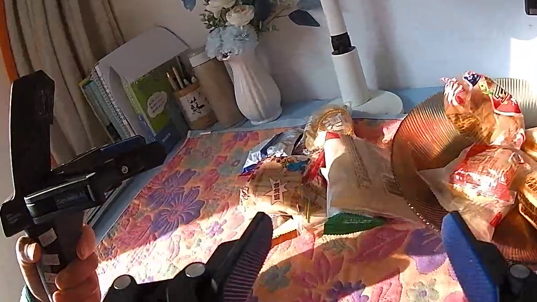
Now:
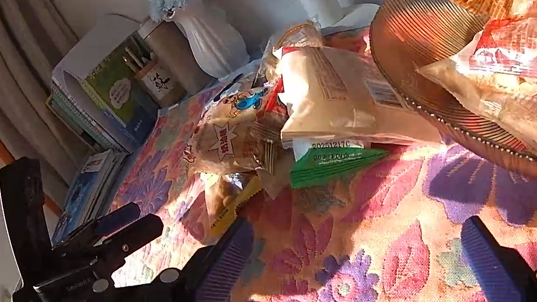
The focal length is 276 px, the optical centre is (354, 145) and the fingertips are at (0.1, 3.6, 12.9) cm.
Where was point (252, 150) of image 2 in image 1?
[297, 203]
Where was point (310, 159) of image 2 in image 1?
[338, 219]
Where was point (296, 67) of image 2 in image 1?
[338, 154]
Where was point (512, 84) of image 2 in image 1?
[473, 195]
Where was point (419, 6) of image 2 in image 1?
[429, 124]
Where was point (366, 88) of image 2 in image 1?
[382, 180]
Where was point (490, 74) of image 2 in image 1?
[460, 187]
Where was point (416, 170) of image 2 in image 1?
[403, 237]
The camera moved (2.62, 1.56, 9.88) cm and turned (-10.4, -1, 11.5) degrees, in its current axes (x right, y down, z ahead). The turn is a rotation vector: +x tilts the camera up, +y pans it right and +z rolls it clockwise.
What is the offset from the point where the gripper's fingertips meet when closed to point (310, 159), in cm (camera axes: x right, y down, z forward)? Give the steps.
In image 1: (338, 219)
Lens distortion: small
Corrected for the turn = (338, 219) rotated by (10.4, 1, -11.5) degrees = (353, 169)
Parallax in x = 353 - 310 = 43 px
Pixels from centre = 353 - 354 = -1 px
Depth = (focal length * move right - pixels from centre * move ahead) / parallax = (276 * 2.62 - (-1) * 9.88) / 43 = (723.12 - (-9.88)) / 43 = 733 / 43 = 17.0 cm
Right of the camera = (x - centre x) * depth / focal length = (310 - 354) * 17.0 / 276 = -2.7 cm
Down from the camera = (y - centre y) * depth / focal length = (159 - 145) * 17.0 / 276 = 0.9 cm
From the fingertips = (right, down, depth) - fingertips = (-2.7, 0.9, 17.0) - (0.1, 3.6, 12.9) = (-2.8, -2.7, 4.1) cm
Would closing now pinch that exact spot? no
